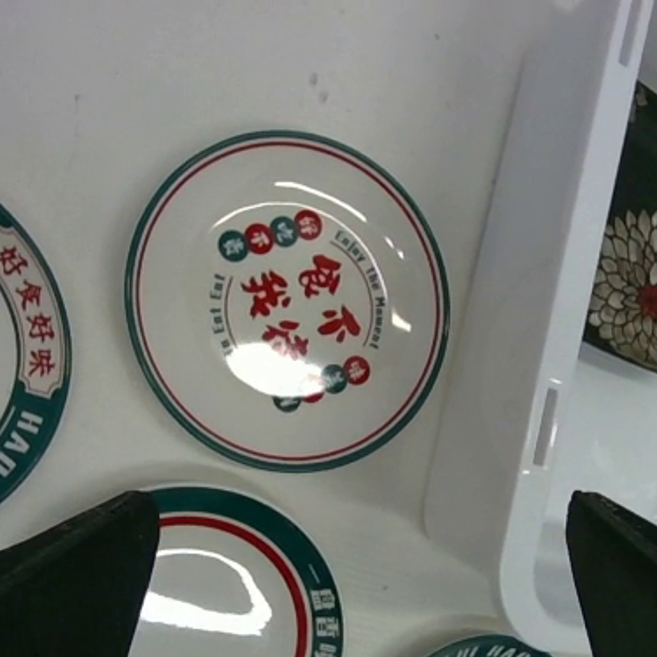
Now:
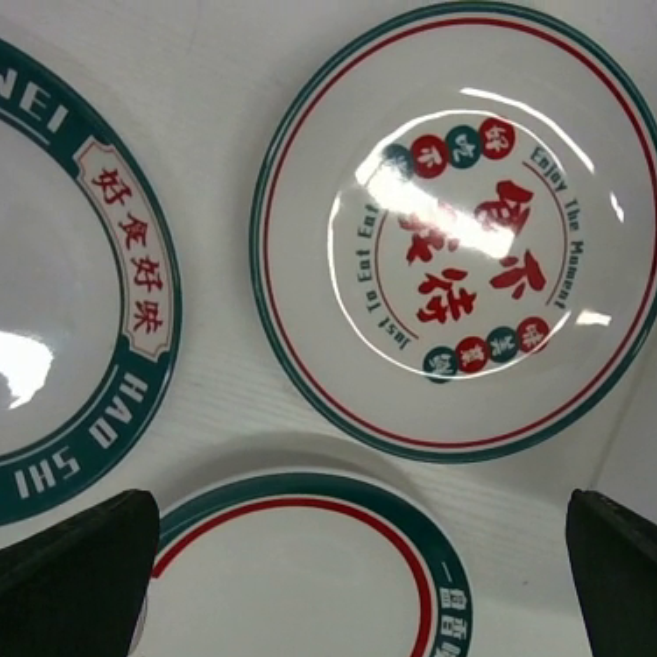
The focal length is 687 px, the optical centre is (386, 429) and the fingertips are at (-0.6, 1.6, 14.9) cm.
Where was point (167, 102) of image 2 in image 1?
[54, 201]
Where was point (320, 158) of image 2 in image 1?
[176, 239]
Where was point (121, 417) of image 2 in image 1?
[19, 449]
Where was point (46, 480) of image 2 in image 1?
out of view
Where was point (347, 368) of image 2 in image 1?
[212, 402]
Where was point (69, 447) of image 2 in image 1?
out of view
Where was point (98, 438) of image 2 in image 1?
out of view
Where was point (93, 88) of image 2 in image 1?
out of view
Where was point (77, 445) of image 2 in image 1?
out of view
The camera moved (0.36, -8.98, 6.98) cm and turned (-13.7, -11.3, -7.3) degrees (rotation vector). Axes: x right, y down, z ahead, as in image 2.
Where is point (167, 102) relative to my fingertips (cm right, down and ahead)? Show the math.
Same point in image 1: (54, 201)
Lens distortion: small
Without the rotation = (54, 201) rotated by (13.7, 11.3, 7.3) degrees = (222, -12)
Shift in y = -12 - 102 = -114 px
Pixels from centre = -12 - 429 = -441 px
Depth = (focal length · move down - pixels from centre · move ahead) / shift = (687 · (-8.98) - (-441) · 6.98) / (-114) = (-6169.26 - (-3078.18)) / (-114) = -3091.08 / (-114) = 27.1 cm
Right of the camera ≈ -8.8 cm
Down from the camera ≈ -13.0 cm
Offset = (right, down, depth) - fingertips = (-8.8, -13.0, 27.1) - (-0.6, 1.6, 14.9) = (-8.2, -14.6, 12.2) cm
Between the fingers? no
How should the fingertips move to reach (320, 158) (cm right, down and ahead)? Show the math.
Same point in image 1: (176, 239)
Lens distortion: small
Without the rotation = (176, 239) rotated by (13.7, 11.3, 7.3) degrees = (342, 38)
Shift in y = 38 - 158 = -120 px
Pixels from centre = 38 - 429 = -391 px
Depth = (focal length · move down - pixels from centre · move ahead) / shift = (687 · (-8.98) - (-391) · 6.98) / (-120) = (-6169.26 - (-2729.18)) / (-120) = -3440.08 / (-120) = 28.7 cm
Right of the camera = (x - centre x) · depth / focal length = (320 - 386) · 28.7 / 687 = -2.8 cm
Down from the camera = (y - centre y) · depth / focal length = (158 - 429) · 28.7 / 687 = -11.3 cm
Offset = (right, down, depth) - fingertips = (-2.8, -11.3, 28.7) - (-0.6, 1.6, 14.9) = (-2.2, -12.9, 13.8) cm
Between the fingers? no
